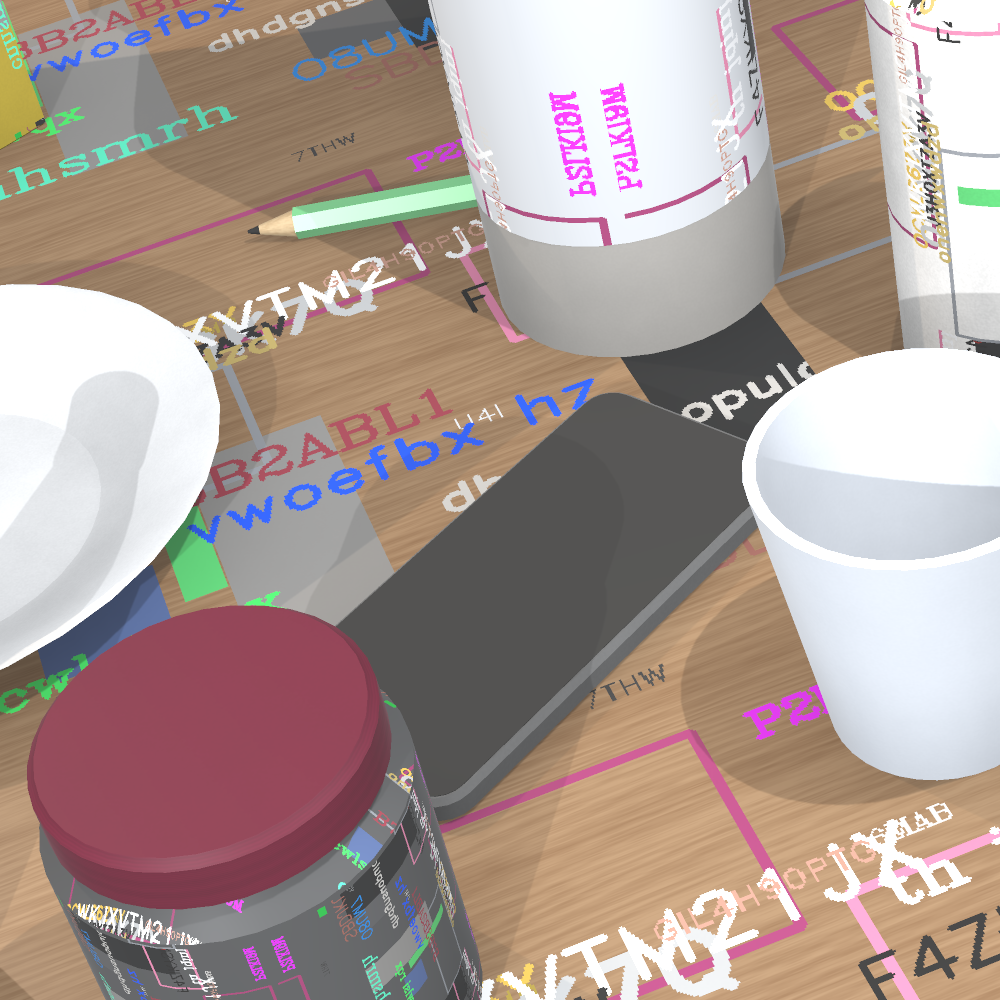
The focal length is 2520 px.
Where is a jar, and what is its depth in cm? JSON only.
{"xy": [246, 820], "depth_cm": 48.6}
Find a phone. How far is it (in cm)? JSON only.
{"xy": [549, 585], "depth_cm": 65.3}
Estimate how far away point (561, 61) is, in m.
0.668
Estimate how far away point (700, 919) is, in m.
0.571
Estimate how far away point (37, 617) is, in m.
0.680
